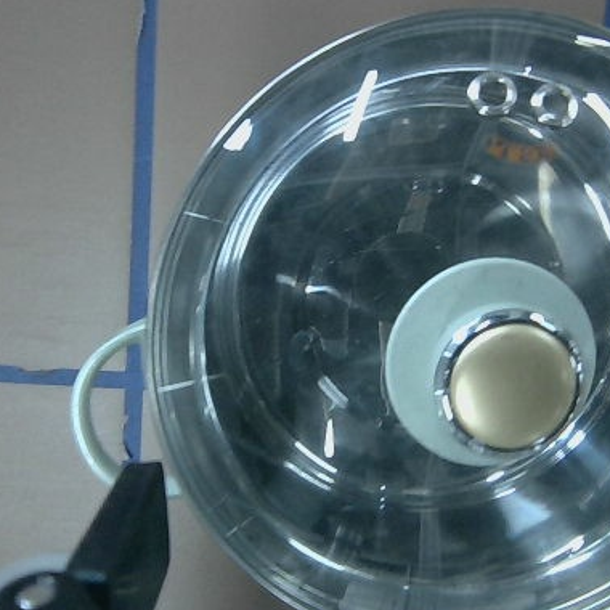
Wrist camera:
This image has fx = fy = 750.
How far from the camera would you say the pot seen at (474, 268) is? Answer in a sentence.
The camera is separated from the pot seen at (474, 268) by 24.0 cm.
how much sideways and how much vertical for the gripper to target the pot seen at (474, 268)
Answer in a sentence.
The in-plane displacement between the gripper axis and the pot seen at (474, 268) amounts to 3.1 cm to the right and 3.1 cm up.
